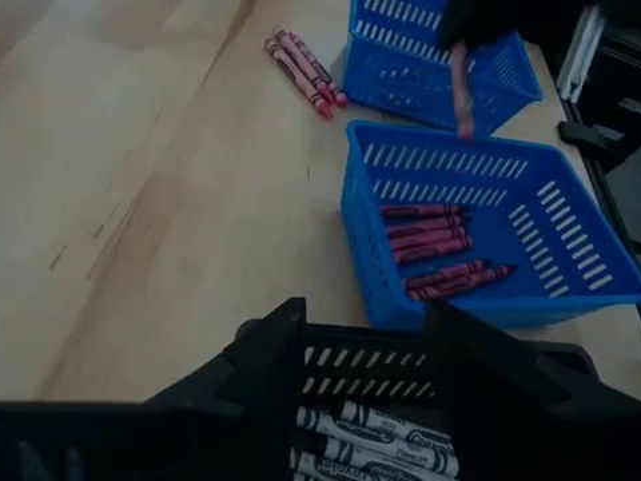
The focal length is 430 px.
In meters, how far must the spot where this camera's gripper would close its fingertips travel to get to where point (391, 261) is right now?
0.08

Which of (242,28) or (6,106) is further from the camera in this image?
(242,28)

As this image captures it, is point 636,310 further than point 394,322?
Yes

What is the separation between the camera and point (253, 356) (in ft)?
0.24

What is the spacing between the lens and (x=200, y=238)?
23.1cm

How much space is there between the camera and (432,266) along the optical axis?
26.6 centimetres

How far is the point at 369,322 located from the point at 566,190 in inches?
6.23

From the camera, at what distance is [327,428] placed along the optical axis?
185 mm

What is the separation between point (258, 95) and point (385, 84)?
3.69 inches

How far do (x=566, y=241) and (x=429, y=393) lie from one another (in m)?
0.14

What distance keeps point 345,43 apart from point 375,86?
97mm

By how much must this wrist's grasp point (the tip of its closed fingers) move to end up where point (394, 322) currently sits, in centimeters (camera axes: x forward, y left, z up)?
(7.7, -2.0, -1.5)

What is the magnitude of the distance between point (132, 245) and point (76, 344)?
2.15 inches

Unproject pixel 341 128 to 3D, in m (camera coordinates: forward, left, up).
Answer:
(0.320, -0.015, 0.082)

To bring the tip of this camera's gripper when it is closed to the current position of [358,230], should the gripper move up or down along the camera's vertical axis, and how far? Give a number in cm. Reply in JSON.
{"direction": "up", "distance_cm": 2.5}

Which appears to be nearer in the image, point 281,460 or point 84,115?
point 281,460

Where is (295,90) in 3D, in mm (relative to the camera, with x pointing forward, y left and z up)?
(331, 19, 114)

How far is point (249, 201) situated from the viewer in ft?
0.84

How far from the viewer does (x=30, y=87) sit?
0.849ft

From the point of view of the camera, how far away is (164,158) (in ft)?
0.84

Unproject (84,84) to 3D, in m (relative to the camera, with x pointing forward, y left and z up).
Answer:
(0.272, 0.147, 0.097)

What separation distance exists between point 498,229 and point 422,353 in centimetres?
16.0

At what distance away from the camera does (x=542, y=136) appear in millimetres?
397

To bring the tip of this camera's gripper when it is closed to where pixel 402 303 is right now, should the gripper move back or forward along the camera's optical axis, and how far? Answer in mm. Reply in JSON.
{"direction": "forward", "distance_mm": 64}

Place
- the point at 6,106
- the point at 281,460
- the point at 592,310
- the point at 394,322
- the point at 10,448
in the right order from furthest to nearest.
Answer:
the point at 6,106 → the point at 592,310 → the point at 394,322 → the point at 281,460 → the point at 10,448

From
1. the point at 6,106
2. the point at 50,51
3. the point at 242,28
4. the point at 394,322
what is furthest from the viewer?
the point at 242,28

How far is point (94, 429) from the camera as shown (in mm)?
34
